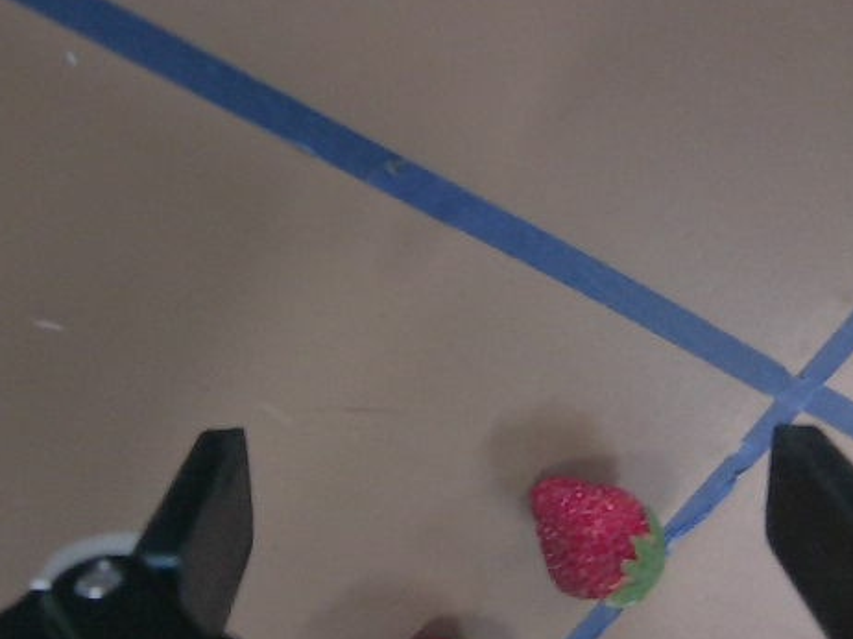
Operator: Is the gripper's aim off the strawberry at (602, 540) by no more than 3.3 cm?
Robot: Nope
Operator: In gripper-forward terms, how far away is the strawberry at (602, 540) from the tips?
Robot: About 5.7 cm.
